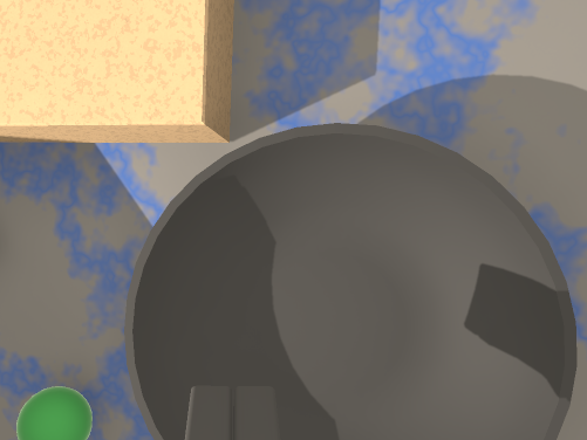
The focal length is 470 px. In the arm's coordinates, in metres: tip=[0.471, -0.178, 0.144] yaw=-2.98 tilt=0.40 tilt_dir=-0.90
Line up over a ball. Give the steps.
Ball: pixel (54, 424)
Spot straight below the gripper: (264, 355)
Error right in the picture ≈ -0.075 m
Error up in the picture ≈ -0.024 m
Picture right, in the arm's axes = (cos(yaw), sin(yaw)) = (cos(-2.98), sin(-2.98)) = (-0.987, -0.161)
Picture up, in the arm's axes = (-sin(yaw), cos(yaw)) = (0.161, -0.987)
Move = error right × picture right + error up × picture up = -0.075 × (-0.987, -0.161) + (-0.024) × (0.161, -0.987) = (0.070, 0.036) m
Target = tip + move = (0.471, -0.178) + (0.070, 0.036) = (0.541, -0.142) m
Length of the move = √(0.070² + 0.036²) = 0.079 m
Already lined up (within 0.02 m)? 0.079 ≥ 0.02, so no
